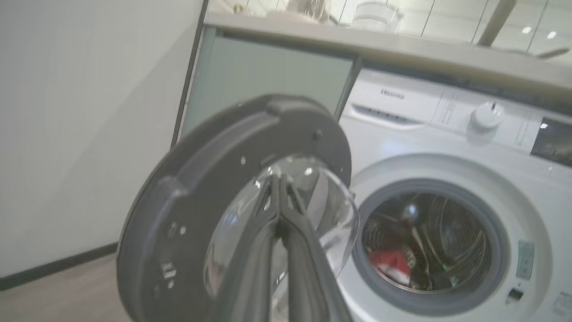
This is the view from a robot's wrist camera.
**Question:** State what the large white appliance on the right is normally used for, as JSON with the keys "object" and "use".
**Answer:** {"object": "washing machine", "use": "washing clothes and other laundry"}

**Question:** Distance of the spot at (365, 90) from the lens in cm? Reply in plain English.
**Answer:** The spot at (365, 90) lies at roughly 55.5 cm from the camera.

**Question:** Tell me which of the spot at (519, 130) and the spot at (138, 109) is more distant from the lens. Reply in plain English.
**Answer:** Checking the spot at (519, 130) against the spot at (138, 109), the farther from the camera turns out to be the spot at (138, 109).

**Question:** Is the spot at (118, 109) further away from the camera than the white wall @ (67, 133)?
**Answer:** yes

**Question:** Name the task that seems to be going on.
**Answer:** Loading or unloading laundry

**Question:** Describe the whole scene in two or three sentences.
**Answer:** A front-loading white appliance sits under a light countertop, with its round door swung open to the left and some red and white fabric inside the drum. The gripper's dark jaws reach up from the bottom of the view in front of the door. A pale green cabinet panel and a plain white wall are to the left, and a few items rest on the counter.

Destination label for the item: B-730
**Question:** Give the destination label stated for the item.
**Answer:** B-730

